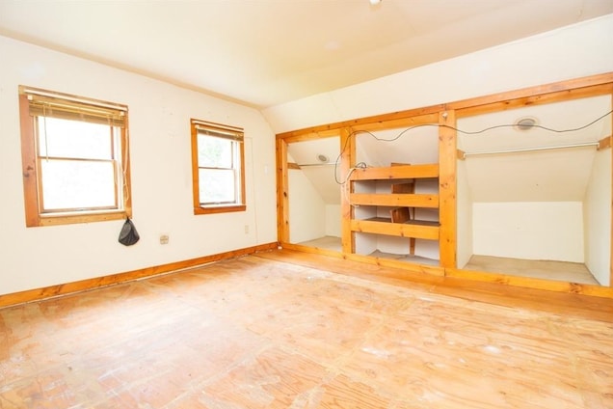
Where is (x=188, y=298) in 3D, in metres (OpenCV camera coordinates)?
(-1.05, 0.83, 2.55)

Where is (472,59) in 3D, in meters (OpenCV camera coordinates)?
(1.52, -1.32, 2.62)

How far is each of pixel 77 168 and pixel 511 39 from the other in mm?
4020

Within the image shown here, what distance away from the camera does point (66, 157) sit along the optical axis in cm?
265

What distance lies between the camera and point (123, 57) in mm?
2667

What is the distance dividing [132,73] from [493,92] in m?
3.65

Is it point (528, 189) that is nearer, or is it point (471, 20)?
point (471, 20)

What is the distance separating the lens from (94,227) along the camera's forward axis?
110 inches

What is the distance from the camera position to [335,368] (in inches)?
59.7

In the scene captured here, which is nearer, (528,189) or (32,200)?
(32,200)

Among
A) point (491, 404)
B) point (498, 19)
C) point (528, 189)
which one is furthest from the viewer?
point (528, 189)

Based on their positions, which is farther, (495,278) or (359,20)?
(495,278)

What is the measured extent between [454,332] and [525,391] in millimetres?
553

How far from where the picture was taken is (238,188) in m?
4.18

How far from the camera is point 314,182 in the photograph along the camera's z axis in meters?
5.21

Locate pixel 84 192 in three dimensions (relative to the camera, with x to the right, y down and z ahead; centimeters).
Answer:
(-217, -12, 281)

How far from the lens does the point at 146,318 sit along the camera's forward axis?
85.3 inches

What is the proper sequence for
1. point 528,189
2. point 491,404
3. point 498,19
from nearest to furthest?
point 491,404
point 498,19
point 528,189

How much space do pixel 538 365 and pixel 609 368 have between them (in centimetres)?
33

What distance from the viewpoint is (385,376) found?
4.75 feet

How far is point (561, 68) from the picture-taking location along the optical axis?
2408 millimetres

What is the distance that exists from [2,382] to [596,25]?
431cm

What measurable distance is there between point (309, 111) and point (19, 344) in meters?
3.57
